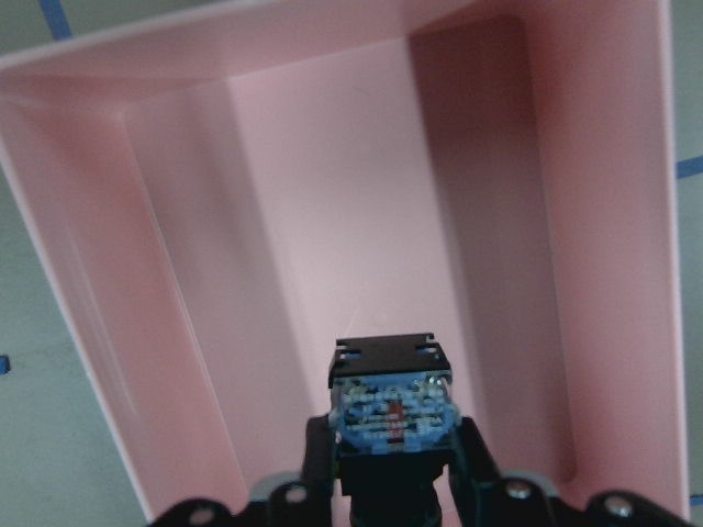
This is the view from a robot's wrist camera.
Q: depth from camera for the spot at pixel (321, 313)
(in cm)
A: Somewhere near 32.0 cm.
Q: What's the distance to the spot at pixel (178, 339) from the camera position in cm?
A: It's roughly 30.3 cm from the lens.
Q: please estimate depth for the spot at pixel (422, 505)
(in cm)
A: Maybe 14.1 cm.
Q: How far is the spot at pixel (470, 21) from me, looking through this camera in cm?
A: It's about 28.1 cm away.
